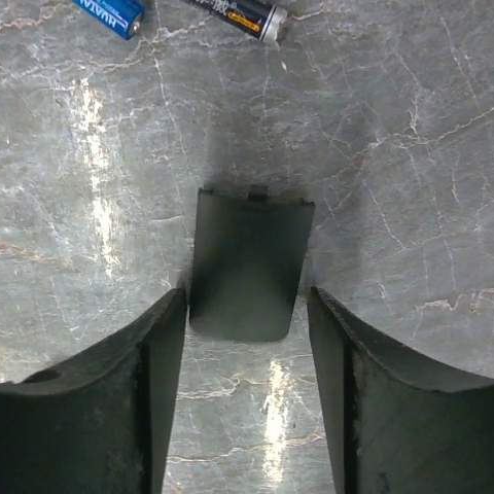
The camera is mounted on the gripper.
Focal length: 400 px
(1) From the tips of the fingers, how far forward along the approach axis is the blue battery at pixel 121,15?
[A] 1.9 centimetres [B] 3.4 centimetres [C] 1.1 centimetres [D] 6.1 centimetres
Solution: [B] 3.4 centimetres
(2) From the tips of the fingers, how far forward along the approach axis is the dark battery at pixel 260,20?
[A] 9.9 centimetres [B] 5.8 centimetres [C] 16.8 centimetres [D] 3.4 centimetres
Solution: [D] 3.4 centimetres
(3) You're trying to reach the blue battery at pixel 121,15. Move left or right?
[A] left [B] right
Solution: [A] left
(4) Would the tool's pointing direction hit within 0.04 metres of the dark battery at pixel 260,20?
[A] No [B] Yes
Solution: [A] No
